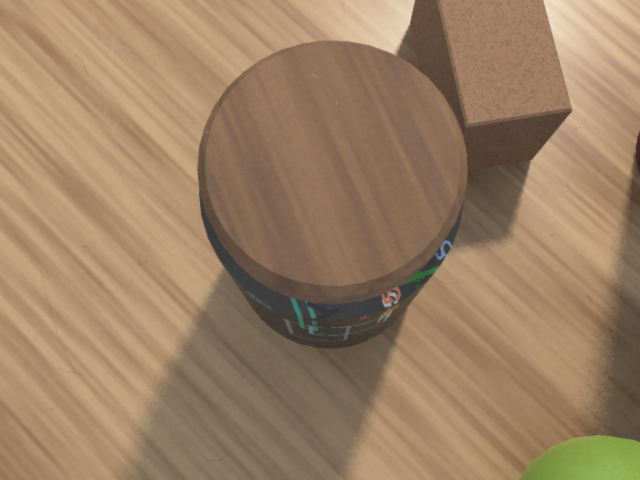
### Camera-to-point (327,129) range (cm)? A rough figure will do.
16 centimetres

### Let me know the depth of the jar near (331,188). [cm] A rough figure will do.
16 centimetres

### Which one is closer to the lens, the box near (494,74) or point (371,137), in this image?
Point (371,137)

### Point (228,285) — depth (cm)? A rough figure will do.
26 centimetres

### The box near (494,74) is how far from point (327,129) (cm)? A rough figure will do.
9 centimetres

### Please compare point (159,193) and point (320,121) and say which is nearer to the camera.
Point (320,121)

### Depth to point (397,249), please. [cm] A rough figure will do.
15 centimetres

